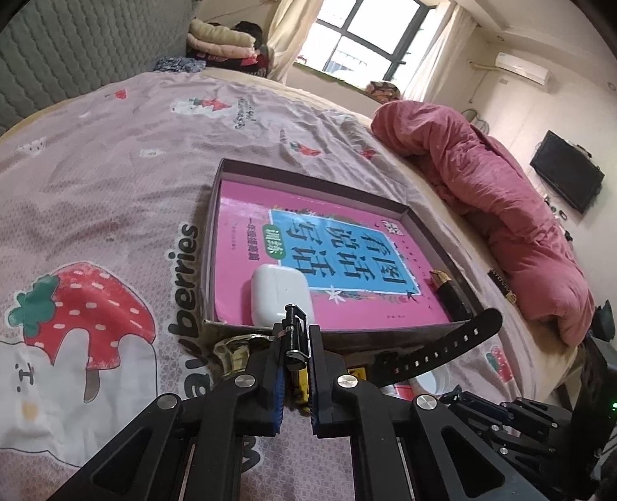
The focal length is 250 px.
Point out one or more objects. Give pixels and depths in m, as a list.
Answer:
- pink book (254, 231): 0.244 m
- black watch strap (293, 333): 0.098 m
- grey box (426, 231): 0.360 m
- white earbud case (281, 290): 0.172 m

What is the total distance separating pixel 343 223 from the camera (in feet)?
1.061

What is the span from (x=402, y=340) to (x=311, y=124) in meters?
0.605

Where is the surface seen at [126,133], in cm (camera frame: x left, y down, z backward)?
(27.9, -18.9, -28.8)

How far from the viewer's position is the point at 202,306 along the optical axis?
0.423 feet

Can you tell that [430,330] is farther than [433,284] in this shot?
No

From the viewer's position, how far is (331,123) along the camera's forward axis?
78.7 cm

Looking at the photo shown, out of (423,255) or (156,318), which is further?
(423,255)

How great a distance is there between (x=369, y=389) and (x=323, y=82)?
3096mm

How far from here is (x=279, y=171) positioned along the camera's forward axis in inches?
12.30

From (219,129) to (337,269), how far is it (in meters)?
0.353

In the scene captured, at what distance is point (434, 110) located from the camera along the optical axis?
2.652ft

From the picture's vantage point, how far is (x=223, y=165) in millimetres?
284

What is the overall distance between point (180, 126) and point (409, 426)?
493mm

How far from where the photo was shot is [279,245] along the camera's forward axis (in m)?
0.243

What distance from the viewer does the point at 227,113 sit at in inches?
19.83

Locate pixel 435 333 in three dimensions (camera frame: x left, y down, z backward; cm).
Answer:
(-11.8, 7.5, -20.5)

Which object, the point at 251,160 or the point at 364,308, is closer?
the point at 364,308
